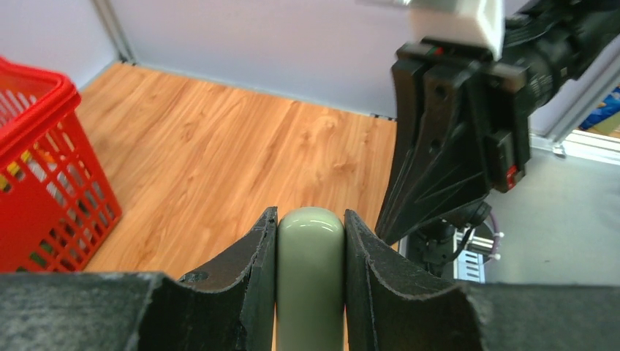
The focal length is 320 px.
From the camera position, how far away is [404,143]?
0.663ft

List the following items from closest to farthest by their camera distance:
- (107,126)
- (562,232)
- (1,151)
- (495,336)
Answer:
1. (495,336)
2. (1,151)
3. (562,232)
4. (107,126)

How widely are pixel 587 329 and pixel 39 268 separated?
0.49 metres

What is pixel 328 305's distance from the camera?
118 mm

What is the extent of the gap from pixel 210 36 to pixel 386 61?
394mm

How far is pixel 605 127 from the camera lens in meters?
1.25

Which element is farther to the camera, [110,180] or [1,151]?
[110,180]

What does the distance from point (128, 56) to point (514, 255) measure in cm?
94.0

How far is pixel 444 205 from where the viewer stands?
0.711 feet

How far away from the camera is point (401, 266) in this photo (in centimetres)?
8.4

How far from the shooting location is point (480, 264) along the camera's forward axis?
48.2 centimetres

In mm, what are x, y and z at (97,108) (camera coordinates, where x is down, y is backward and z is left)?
(-145, -649, 453)

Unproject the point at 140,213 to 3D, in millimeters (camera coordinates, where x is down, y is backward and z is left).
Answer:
(56, -508, 284)

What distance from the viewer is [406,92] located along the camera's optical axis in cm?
18.7

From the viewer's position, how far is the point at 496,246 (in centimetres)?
49.4

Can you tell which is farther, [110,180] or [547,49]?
[110,180]

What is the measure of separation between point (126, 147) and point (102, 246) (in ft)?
0.67
